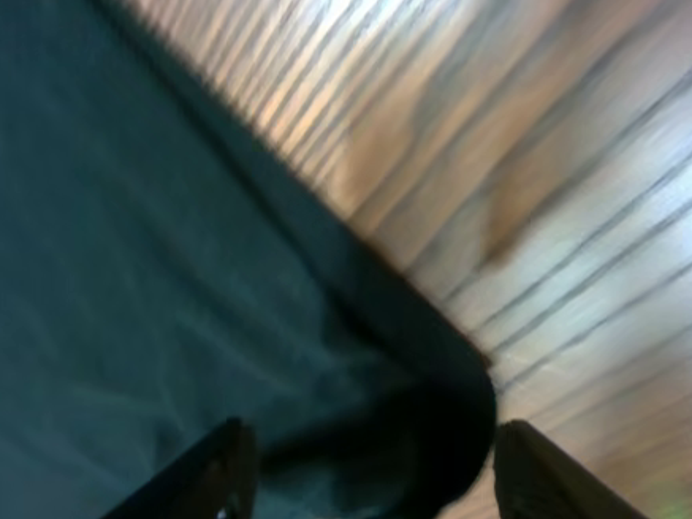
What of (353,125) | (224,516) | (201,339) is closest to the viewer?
(224,516)

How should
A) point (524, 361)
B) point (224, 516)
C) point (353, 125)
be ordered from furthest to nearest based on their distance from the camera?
point (524, 361), point (353, 125), point (224, 516)

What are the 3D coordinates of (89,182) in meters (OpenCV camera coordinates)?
(-0.062, -0.019, 0.128)

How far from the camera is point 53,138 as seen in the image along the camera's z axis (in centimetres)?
12.3

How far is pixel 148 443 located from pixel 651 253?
17.4 cm

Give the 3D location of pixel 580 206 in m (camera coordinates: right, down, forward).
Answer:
(0.046, -0.010, 0.098)

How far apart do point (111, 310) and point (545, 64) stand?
131 millimetres

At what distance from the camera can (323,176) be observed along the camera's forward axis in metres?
0.11

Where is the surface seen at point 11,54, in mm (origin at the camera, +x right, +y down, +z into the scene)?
(-72, -44, 113)

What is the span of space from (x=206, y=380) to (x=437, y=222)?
0.297ft

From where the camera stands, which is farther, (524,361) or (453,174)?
(524,361)

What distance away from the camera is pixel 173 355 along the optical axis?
0.511 feet

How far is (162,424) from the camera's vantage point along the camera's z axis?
7.05 inches

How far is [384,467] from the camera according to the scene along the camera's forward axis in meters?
0.15

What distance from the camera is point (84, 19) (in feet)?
0.34

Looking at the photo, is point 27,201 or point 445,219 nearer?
point 445,219

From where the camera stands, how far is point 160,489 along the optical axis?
0.218 ft

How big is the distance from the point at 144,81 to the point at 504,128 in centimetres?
7.3

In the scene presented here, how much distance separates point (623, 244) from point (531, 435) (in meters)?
0.04

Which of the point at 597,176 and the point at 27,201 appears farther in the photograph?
the point at 27,201

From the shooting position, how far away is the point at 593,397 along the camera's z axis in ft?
0.41

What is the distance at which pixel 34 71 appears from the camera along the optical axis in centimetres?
11.4

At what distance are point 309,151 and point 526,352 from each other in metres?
0.07
